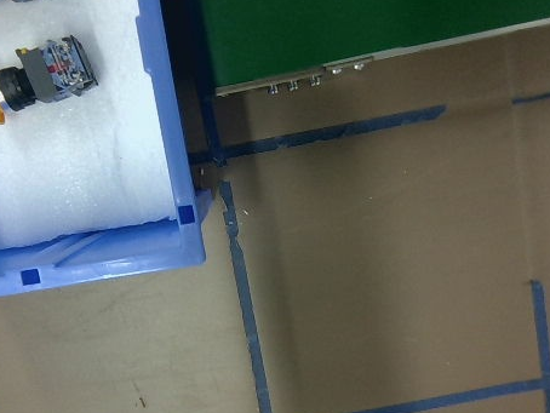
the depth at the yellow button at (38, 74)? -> 38.7 centimeters.
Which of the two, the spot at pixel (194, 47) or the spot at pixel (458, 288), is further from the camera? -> The spot at pixel (458, 288).
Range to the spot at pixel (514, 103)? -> 46.5 centimeters.
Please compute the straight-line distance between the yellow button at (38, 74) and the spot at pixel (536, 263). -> 41.6 centimeters.
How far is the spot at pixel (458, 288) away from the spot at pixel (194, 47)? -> 28.8 centimeters.
